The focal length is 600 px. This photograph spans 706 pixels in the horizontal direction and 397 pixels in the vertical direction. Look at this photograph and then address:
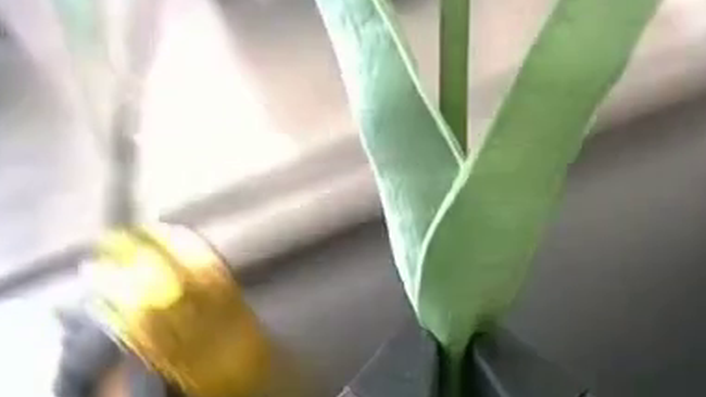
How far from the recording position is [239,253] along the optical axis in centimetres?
42.5

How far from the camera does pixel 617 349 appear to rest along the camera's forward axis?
1.007 ft

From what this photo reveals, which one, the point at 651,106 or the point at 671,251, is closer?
the point at 671,251

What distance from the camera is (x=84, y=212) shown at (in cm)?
189.4

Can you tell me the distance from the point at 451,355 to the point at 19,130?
262.2 centimetres

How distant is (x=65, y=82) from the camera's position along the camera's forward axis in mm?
2530

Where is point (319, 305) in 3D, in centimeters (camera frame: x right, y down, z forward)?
(-2.1, 6.9, 38.8)

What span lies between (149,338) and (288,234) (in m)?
0.118

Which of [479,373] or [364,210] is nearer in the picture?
[479,373]

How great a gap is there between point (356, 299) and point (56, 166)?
6.590ft

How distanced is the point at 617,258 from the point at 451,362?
0.954ft

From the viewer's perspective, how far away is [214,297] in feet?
1.190

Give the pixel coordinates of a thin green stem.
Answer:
[456,8]

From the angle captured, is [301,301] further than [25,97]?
No

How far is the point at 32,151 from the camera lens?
7.320ft

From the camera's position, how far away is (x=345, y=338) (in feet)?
1.196

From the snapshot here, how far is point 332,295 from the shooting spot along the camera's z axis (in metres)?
0.390

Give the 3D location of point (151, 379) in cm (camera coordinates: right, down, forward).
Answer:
(-12.2, 10.9, 36.4)
